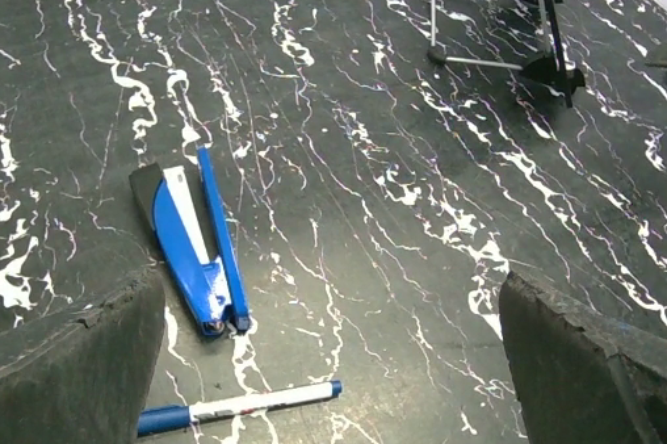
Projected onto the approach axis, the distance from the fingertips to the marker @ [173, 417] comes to 0.045 metres.
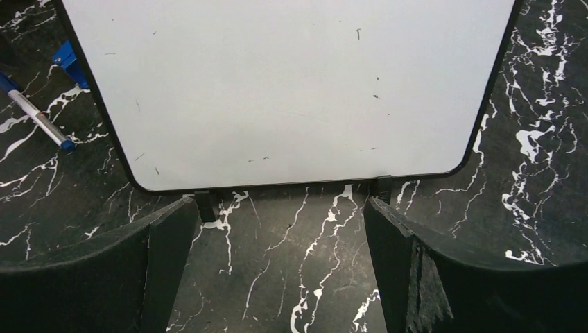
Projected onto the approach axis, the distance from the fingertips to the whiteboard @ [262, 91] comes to 0.102 metres.
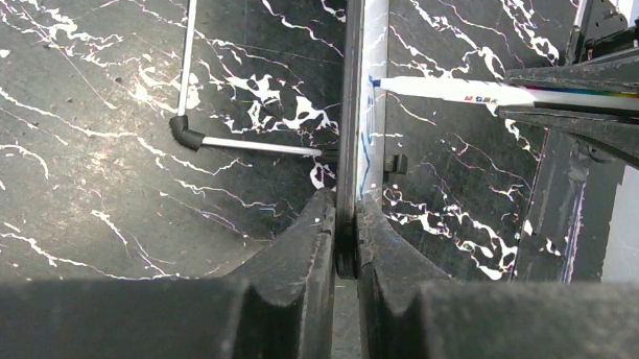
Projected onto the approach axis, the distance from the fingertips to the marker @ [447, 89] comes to 0.064 metres.
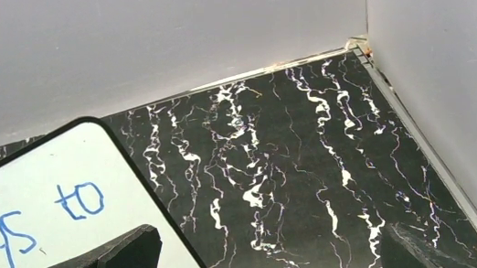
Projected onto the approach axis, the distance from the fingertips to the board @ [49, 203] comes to 0.133 metres.
